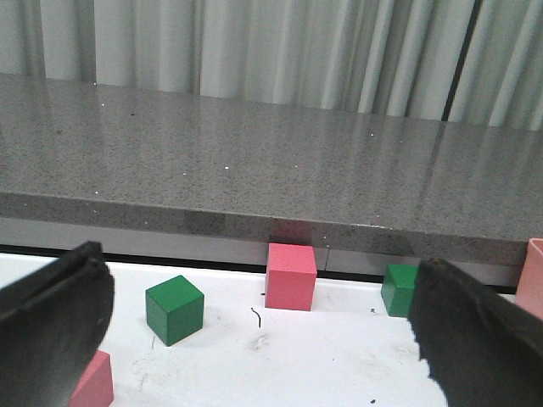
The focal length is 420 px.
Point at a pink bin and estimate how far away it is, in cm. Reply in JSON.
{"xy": [529, 300], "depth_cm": 54.9}
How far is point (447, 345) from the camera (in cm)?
8.7
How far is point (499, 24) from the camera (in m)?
1.074
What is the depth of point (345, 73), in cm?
112.8
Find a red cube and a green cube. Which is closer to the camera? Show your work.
Red cube: at (291, 271), depth: about 50.9 cm
Green cube: at (174, 303), depth: about 45.7 cm
Comparison: 45.7 < 50.9
Answer: green cube
